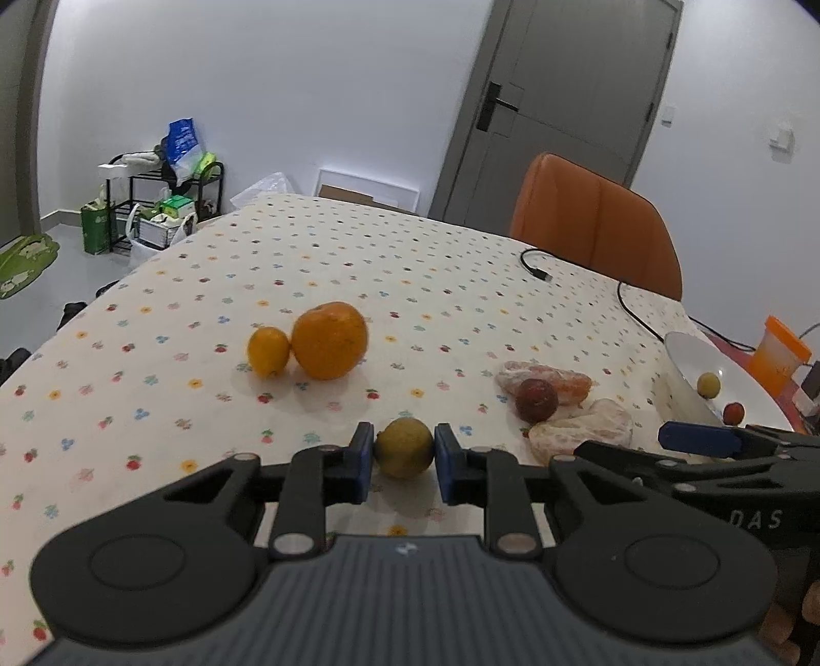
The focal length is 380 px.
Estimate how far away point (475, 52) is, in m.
1.252
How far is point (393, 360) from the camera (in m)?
0.231
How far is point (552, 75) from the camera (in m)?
1.269
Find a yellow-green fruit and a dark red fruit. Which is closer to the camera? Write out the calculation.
Yellow-green fruit: at (403, 452), depth ~ 13.8 cm
Dark red fruit: at (536, 398), depth ~ 20.8 cm
Compare the depths: 13.8 < 20.8
Closer to the camera: yellow-green fruit
